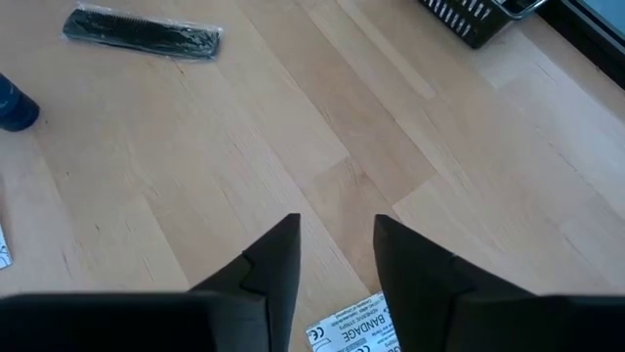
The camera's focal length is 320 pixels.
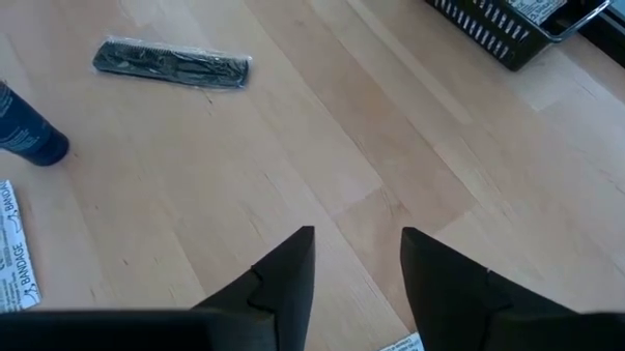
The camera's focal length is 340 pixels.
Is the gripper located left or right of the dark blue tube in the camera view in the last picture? Right.
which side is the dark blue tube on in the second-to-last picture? Left.
